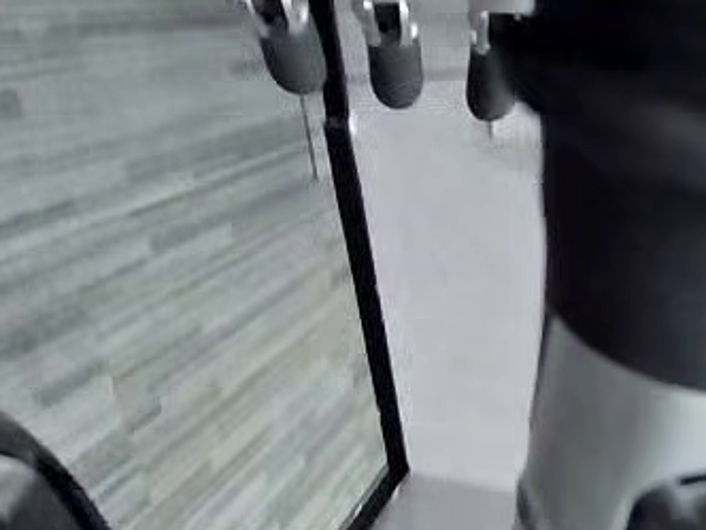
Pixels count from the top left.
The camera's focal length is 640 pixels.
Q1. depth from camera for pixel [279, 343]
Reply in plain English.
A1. I'd estimate 1214 mm.

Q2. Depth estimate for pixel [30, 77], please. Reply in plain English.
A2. I'd estimate 787 mm.

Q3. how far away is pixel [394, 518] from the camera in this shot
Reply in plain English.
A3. Somewhere near 1314 mm.

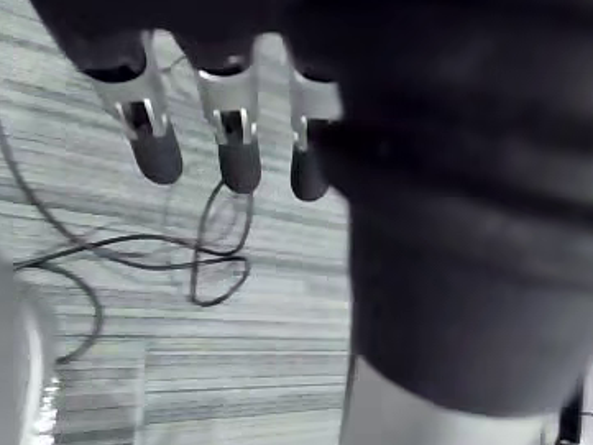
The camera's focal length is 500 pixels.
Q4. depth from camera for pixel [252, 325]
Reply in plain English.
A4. I'd estimate 678 mm.

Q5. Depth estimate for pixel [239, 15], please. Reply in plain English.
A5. I'd estimate 88 mm.

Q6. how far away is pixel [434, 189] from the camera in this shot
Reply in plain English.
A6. Somewhere near 58 mm.

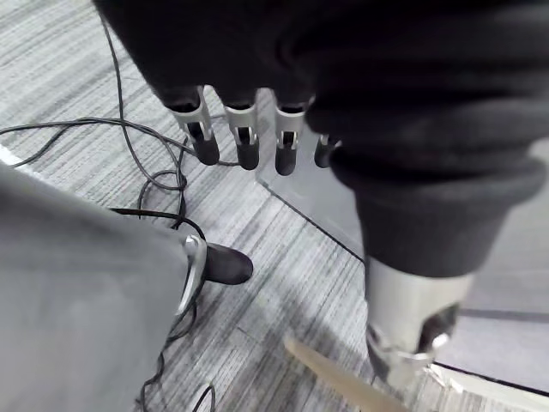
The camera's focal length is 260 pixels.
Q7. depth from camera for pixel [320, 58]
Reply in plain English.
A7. I'd estimate 48 mm.

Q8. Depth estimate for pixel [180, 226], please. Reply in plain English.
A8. I'd estimate 492 mm.

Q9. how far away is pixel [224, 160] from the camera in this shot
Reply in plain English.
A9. Somewhere near 551 mm.

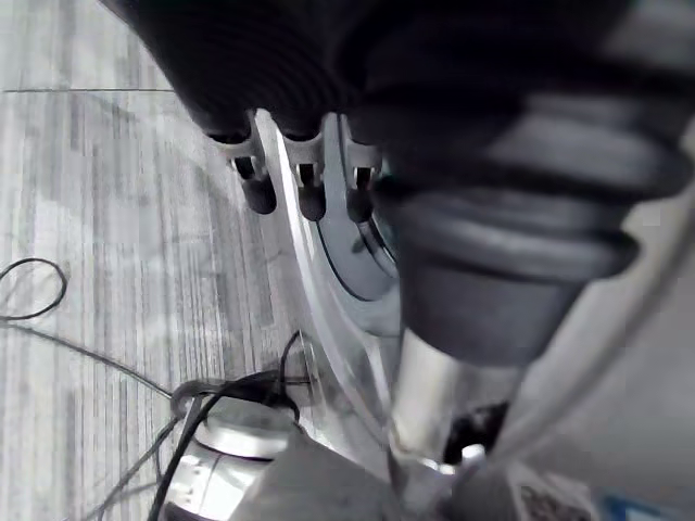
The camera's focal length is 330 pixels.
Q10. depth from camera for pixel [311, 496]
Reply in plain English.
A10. I'd estimate 182 mm.

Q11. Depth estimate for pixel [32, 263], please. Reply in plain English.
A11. I'd estimate 526 mm.

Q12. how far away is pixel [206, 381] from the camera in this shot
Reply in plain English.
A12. Somewhere near 534 mm.

